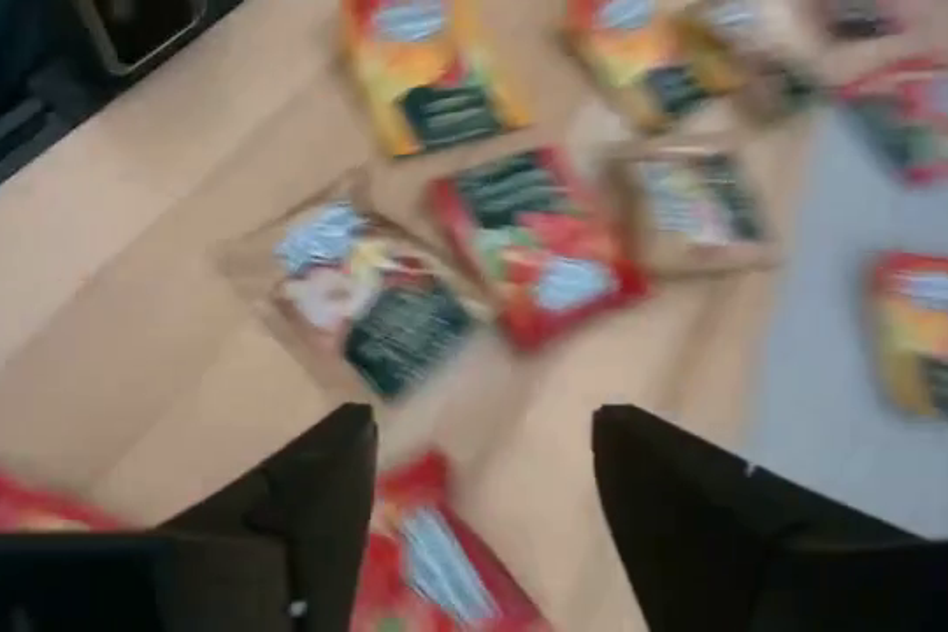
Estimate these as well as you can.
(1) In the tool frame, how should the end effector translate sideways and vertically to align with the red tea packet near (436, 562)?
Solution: 0.4 inches left / 2.6 inches down
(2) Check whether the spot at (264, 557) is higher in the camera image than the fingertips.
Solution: no
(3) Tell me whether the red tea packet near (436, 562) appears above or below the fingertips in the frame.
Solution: below
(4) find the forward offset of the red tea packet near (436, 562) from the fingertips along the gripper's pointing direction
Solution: around 1.2 inches
